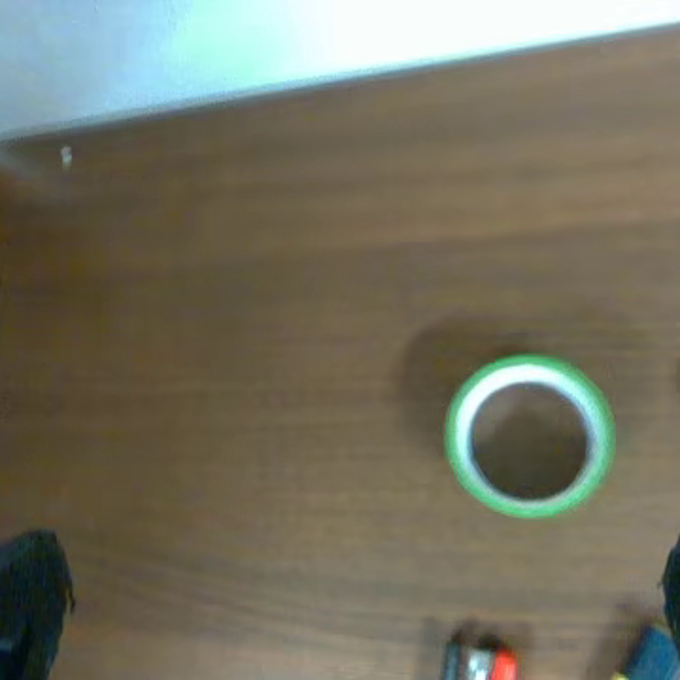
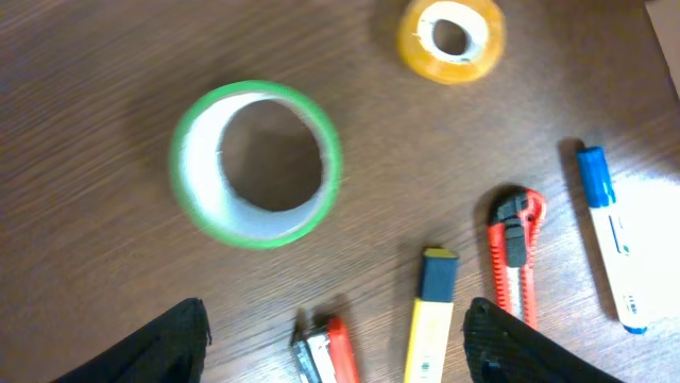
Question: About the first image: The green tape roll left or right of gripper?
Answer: right

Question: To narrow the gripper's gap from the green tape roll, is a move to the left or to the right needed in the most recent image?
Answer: left

